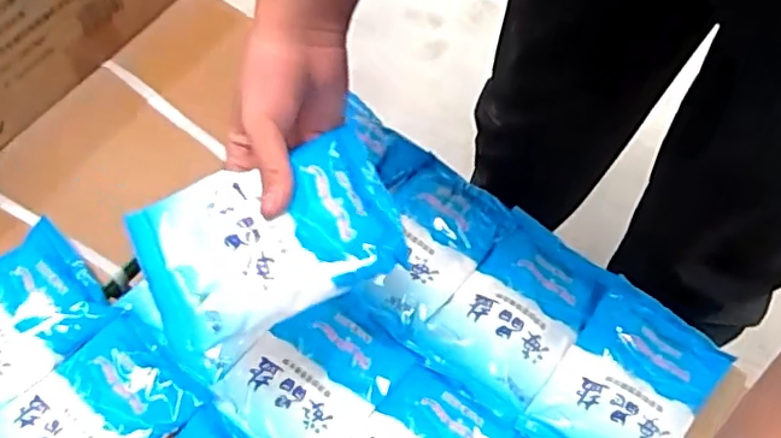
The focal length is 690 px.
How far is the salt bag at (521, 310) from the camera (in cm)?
59.6
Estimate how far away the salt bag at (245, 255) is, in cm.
44.7
